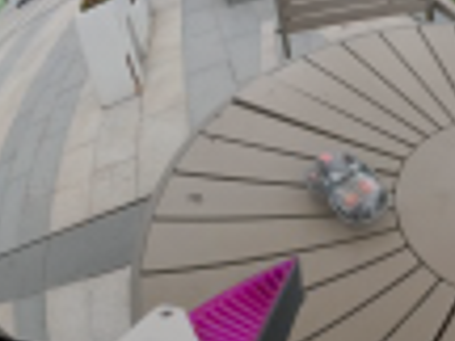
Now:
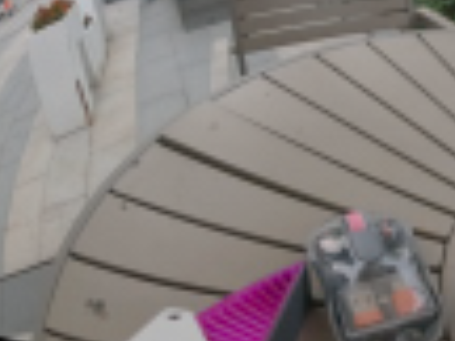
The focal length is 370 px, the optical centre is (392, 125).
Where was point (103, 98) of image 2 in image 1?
[150, 69]
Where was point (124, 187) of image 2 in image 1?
[212, 130]
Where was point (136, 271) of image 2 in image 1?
[224, 175]
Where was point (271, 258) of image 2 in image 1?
[306, 165]
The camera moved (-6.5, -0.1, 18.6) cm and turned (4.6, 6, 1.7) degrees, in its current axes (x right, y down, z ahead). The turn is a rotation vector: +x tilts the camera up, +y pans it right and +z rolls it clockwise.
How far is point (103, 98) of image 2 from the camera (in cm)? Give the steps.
Match in image 1: (150, 69)
Lens distortion: too large to triangulate
Depth ≈ 183.3 cm
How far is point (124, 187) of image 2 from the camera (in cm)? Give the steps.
Match in image 1: (212, 130)
Lens distortion: too large to triangulate
Depth ≈ 25.3 cm
